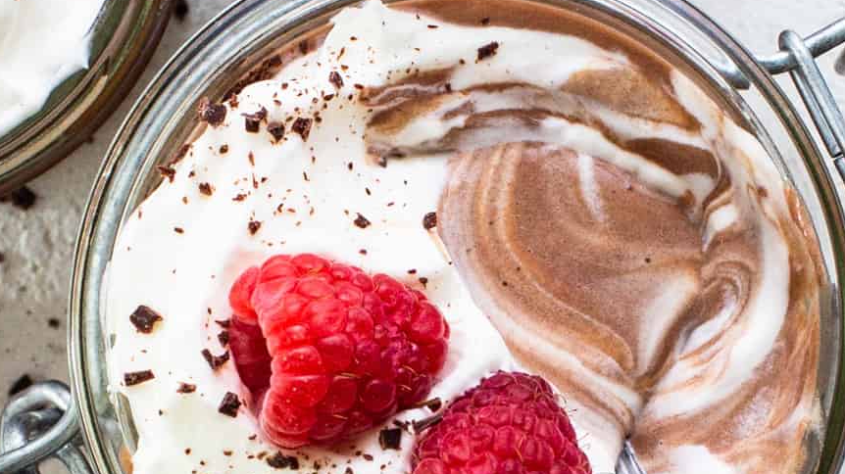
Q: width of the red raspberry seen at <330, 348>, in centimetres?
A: Approximately 2.1cm.
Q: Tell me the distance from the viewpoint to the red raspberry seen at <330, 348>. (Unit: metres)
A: 0.251m, roughly.
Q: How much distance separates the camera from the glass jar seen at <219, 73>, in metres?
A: Its depth is about 0.288m.
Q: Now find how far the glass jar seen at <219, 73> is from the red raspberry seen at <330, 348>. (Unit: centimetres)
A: I'd say 5.0cm.
